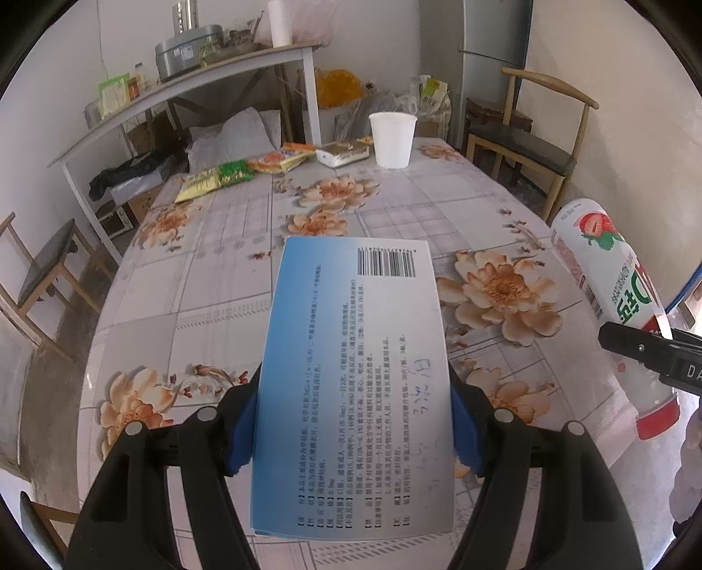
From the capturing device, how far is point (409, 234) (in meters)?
0.276

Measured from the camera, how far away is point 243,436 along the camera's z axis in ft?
0.241

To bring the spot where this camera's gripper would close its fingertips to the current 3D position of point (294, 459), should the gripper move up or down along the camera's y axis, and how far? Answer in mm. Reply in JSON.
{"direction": "down", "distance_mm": 20}

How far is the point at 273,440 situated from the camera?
80mm

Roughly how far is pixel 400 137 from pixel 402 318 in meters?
0.346

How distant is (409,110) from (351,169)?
3.905ft

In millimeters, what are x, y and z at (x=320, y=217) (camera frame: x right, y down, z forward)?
(-37, -90, 307)

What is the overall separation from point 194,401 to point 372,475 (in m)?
0.159

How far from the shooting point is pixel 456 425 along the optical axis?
82 millimetres

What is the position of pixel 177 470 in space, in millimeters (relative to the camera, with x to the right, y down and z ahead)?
(-124, 126, 130)

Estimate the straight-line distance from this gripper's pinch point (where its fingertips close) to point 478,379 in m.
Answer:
0.102

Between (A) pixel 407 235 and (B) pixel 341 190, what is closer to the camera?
(A) pixel 407 235

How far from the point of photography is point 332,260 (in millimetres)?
122

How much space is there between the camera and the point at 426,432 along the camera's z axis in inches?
3.25

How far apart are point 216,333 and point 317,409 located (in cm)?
15.9

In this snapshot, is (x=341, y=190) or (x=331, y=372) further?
(x=341, y=190)

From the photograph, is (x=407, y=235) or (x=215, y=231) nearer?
(x=407, y=235)

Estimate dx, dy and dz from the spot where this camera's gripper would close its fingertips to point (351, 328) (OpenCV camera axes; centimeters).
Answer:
(0.0, -2.1, -2.6)

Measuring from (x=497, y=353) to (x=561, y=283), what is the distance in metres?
0.125

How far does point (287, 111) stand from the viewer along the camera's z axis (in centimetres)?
124.0

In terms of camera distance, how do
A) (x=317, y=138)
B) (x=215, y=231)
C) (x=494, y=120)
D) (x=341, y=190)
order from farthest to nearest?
(x=494, y=120), (x=317, y=138), (x=341, y=190), (x=215, y=231)

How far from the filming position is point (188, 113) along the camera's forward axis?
134.3cm

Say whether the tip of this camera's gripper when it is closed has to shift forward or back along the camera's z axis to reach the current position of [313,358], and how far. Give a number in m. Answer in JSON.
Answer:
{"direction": "back", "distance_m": 0.033}

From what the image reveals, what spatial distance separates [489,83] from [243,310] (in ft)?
6.332

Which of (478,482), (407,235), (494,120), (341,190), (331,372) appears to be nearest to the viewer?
(331,372)

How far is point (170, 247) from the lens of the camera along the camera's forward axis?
298 mm

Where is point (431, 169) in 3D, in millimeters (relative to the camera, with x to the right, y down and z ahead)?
(125, -196, 382)
